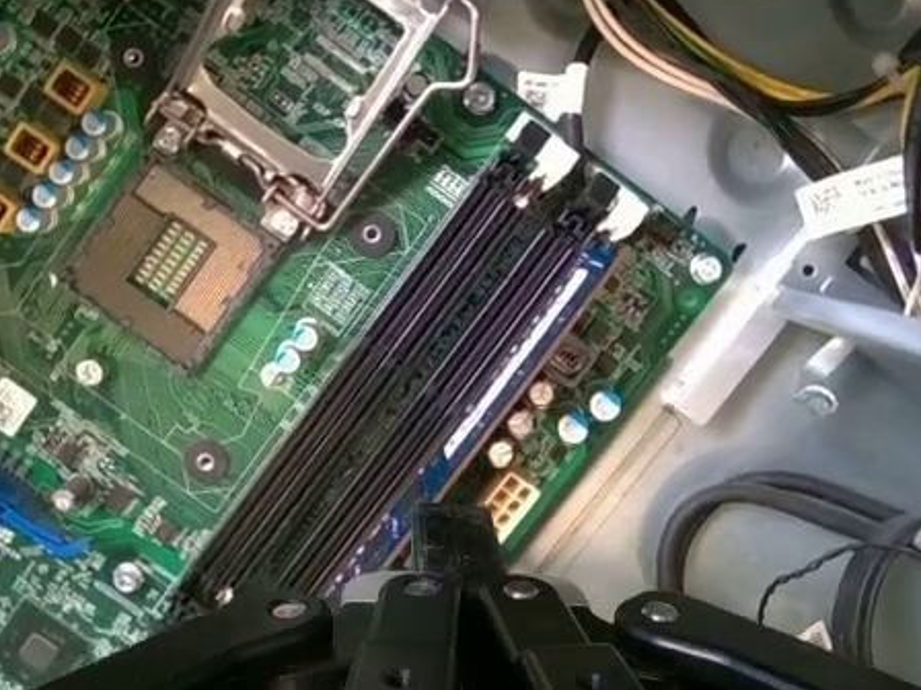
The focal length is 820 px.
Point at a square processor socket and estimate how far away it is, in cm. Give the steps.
Location: (173, 261)
Edges: (107, 217), (235, 311)
Span in the image = √((235 − 107)² + (311 − 217)²) = 159 px
Actual span ≈ 4.0 cm
Distance = focal length × actual span / span in the image = 820 × 4.0 / 159 = 20.6 cm
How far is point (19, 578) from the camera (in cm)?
21.9
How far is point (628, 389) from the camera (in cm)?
21.1
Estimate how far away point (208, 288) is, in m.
0.21
